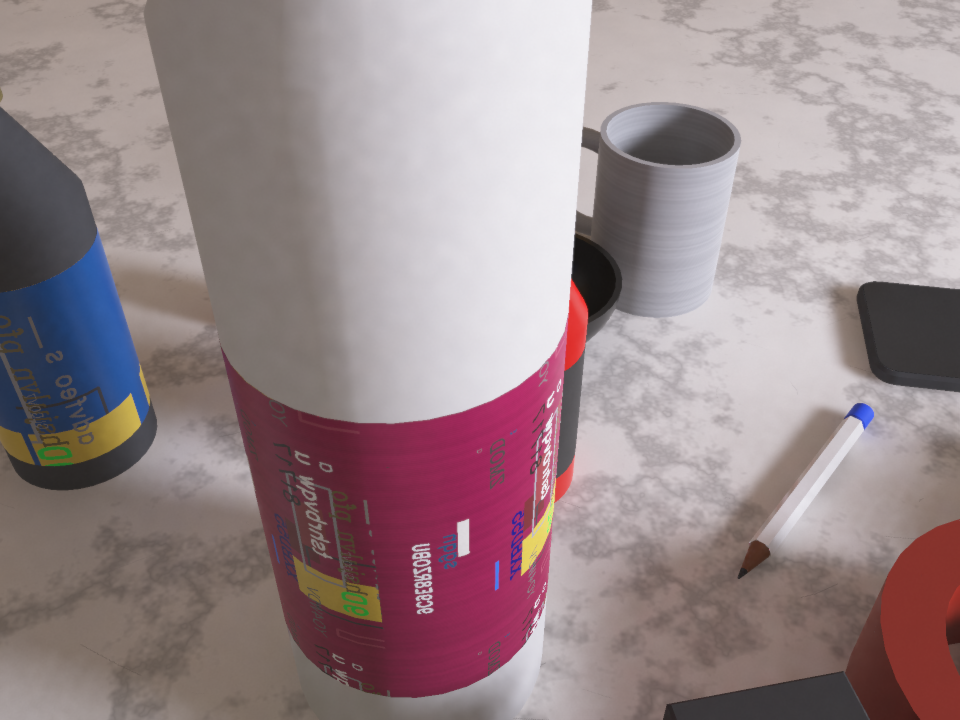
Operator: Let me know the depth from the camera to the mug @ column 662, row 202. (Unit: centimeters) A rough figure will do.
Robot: 44 cm.
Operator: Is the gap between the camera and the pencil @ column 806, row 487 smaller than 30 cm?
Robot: No.
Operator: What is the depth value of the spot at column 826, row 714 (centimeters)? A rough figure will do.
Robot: 25 cm.
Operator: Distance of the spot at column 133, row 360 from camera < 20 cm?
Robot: No.
